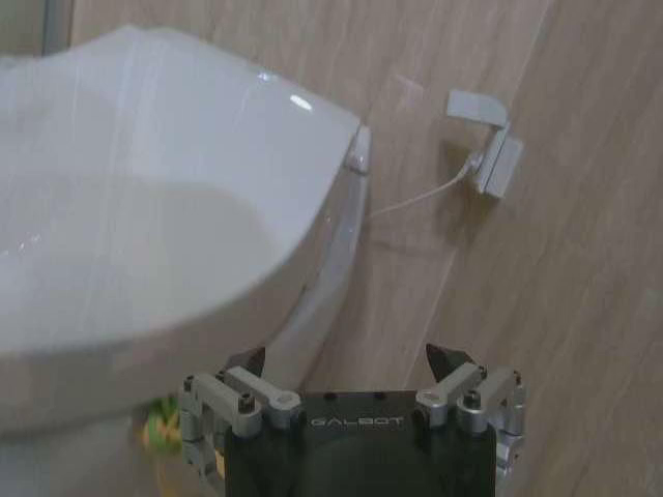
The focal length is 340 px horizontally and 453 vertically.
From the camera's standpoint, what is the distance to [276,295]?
29.8 centimetres

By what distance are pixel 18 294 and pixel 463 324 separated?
631 millimetres

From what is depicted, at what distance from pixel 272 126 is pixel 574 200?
0.399 meters

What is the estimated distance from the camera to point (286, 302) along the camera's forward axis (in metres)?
0.330

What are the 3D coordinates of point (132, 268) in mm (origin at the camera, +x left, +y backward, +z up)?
(137, -223, -7)

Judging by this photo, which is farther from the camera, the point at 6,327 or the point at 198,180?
the point at 198,180

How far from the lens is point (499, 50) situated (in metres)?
0.731

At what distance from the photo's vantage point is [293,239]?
31.6cm

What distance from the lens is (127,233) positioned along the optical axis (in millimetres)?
247

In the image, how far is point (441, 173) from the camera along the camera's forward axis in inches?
31.14

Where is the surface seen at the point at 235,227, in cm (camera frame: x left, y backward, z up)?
(9.0, -29.8, 1.8)

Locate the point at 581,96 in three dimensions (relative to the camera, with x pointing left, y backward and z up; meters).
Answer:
(-0.361, -0.489, 0.174)

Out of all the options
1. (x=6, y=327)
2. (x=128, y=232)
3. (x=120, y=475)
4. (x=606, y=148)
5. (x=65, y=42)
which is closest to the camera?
(x=6, y=327)

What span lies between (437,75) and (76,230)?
726 millimetres

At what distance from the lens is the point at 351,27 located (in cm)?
75.6

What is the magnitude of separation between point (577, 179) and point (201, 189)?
46.4 centimetres

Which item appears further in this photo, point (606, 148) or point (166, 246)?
point (606, 148)

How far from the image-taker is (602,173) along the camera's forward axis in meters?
0.398

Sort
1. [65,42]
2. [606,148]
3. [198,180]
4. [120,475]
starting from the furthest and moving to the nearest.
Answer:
1. [65,42]
2. [606,148]
3. [198,180]
4. [120,475]

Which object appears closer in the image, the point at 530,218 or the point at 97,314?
the point at 97,314

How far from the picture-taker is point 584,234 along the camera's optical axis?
0.396 m

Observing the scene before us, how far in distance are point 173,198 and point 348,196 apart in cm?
38.2

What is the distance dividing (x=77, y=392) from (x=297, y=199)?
234 millimetres
